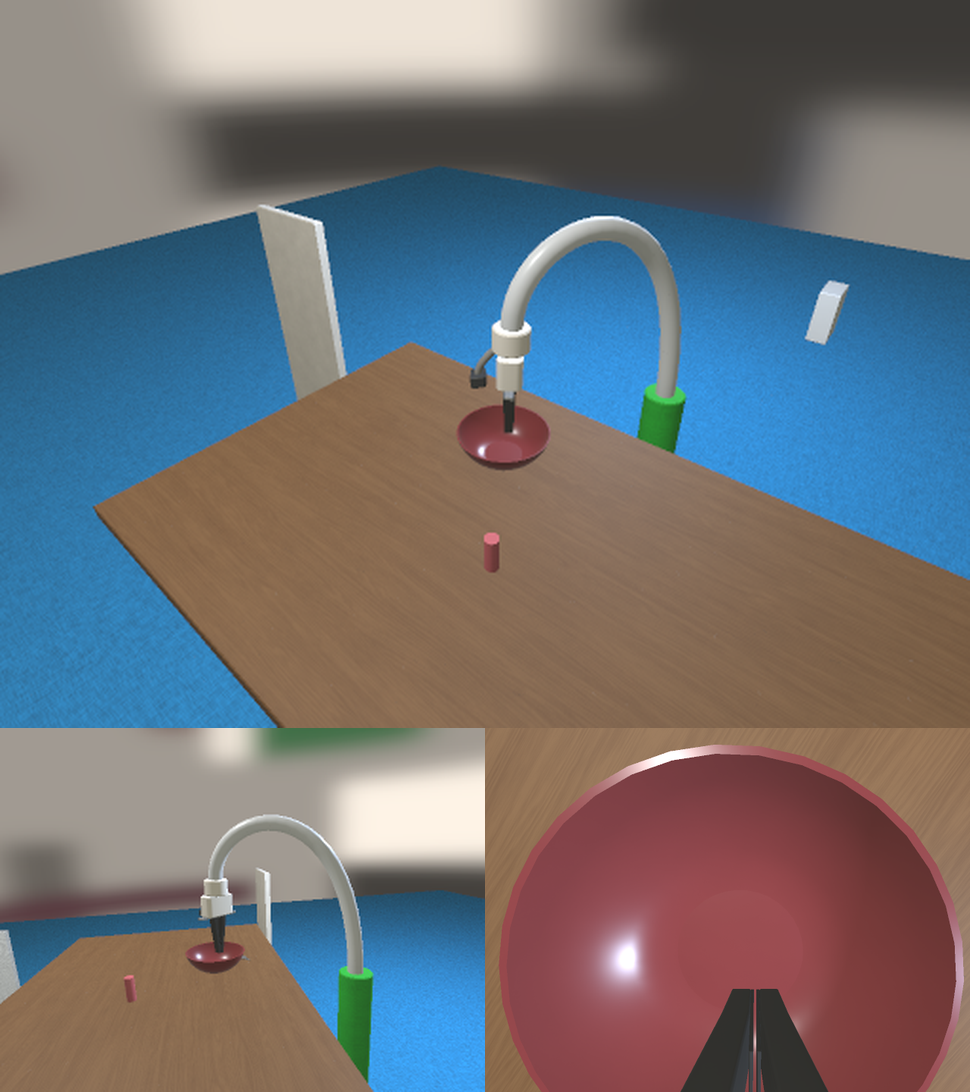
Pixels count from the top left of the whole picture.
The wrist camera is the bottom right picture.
What's the distance from my viewpoint to the bowl located at column 723, row 913? I need it in inches.
Answer:
Maybe 6 inches.
Point column 503, row 1061 is how far from the camera? I need it in inches.
Answer:
About 7 inches.
How far into the scene is point column 966, row 1081, counting from the camera? I need it in inches.
Answer:
Close to 6 inches.
distance from camera to point column 948, row 937? I need it in inches.
Answer:
4 inches or so.
